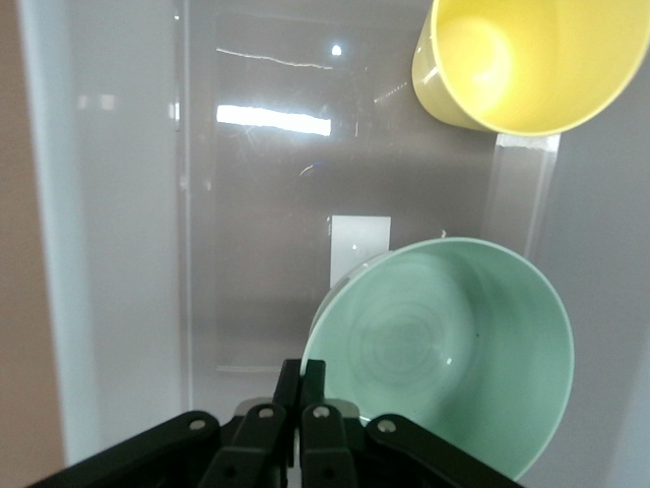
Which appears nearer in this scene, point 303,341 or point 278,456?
point 278,456

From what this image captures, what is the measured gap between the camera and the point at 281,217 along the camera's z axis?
0.774 feet

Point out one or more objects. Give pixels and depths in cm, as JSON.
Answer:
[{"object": "cup", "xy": [528, 60], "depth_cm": 19.9}, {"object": "bowl", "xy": [458, 347], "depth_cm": 21.5}]

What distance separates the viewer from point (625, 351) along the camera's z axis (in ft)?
0.844

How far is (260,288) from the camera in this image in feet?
0.807

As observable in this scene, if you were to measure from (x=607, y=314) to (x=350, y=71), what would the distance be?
22.1cm

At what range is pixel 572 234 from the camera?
0.785 ft

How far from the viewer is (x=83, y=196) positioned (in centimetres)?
23.1

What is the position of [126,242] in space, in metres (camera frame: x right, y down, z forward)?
(-0.122, -0.004, 0.237)

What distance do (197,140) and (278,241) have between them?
7.4cm

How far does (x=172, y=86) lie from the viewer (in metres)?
0.217

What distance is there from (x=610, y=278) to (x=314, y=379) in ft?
0.697

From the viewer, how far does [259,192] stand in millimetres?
232

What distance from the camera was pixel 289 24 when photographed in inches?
8.34

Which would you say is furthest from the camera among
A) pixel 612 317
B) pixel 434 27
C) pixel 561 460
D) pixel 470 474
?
pixel 561 460

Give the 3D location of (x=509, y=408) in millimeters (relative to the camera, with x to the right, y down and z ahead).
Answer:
(86, 76, 186)

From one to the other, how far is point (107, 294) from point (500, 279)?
0.745 ft

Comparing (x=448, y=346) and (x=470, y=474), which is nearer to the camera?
(x=470, y=474)
